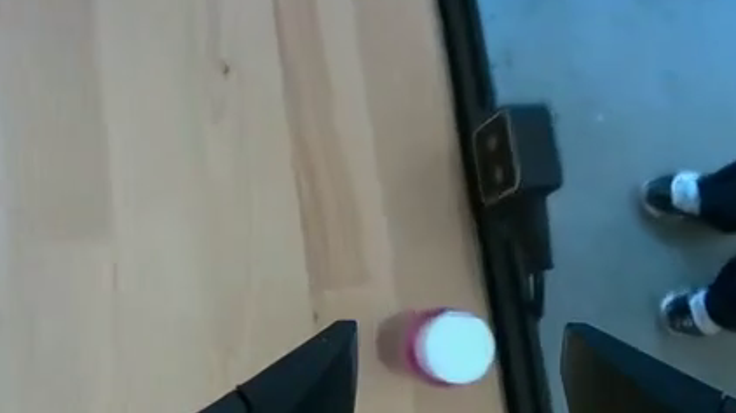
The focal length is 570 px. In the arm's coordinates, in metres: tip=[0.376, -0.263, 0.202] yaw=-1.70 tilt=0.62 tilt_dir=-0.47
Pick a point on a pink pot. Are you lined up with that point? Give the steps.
Pink pot: pixel (440, 347)
Where the gripper would land if it went straight down: (340, 368)
Offset right in the picture ≈ 0.027 m
Offset up in the picture ≈ 0.005 m
Picture right, in the arm's axes = (cos(yaw), sin(yaw)) = (cos(-1.70), sin(-1.70)) = (-0.129, -0.992)
Picture up, in the arm's axes = (-sin(yaw), cos(yaw)) = (0.992, -0.129)
Move = offset right × picture right + offset up × picture up = 0.027 × (-0.129, -0.992) + 0.005 × (0.992, -0.129) = (0.001, -0.027) m
New position = tip + move = (0.376, -0.263) + (0.001, -0.027) = (0.377, -0.290) m
Distance to move = √(0.001² + (-0.027)²) = 0.027 m
Lined up (within 0.02 m)? 0.027 ≥ 0.02, so no
